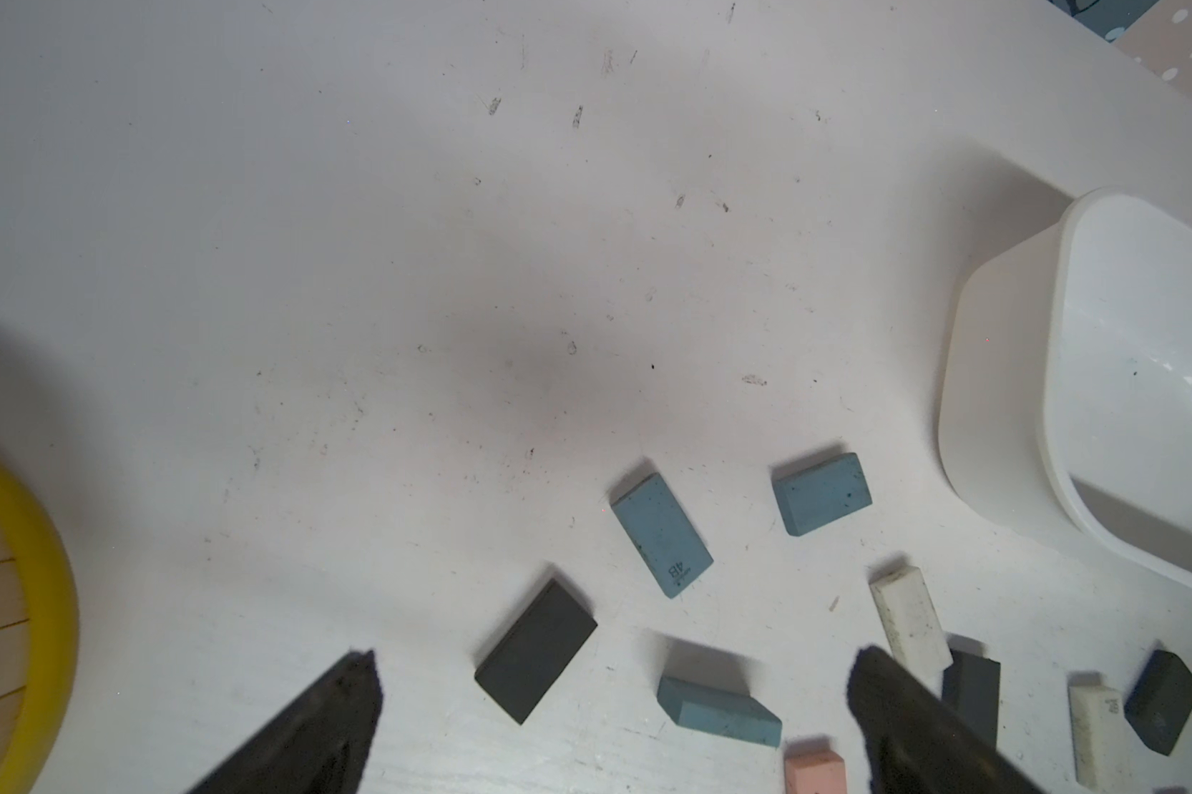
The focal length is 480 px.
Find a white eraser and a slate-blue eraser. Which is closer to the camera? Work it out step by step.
White eraser: pixel (909, 619), depth ~ 22.8 cm
Slate-blue eraser: pixel (704, 709), depth ~ 18.9 cm
Comparison: 18.9 < 22.8
Closer to the camera: slate-blue eraser
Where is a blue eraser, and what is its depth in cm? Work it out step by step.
Position in the image: (656, 524)
Endpoints: (633, 488), (692, 582)
Apparent size = sqrt((692 - 633)**2 + (582 - 488)**2) = 111 px
Actual size ~ 4.5 cm
Distance from the camera = focal length * actual size / apparent size = 480 * 4.5 / 111 = 19.5 cm
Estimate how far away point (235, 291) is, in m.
0.190
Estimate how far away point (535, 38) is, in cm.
23.8
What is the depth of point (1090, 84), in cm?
33.6
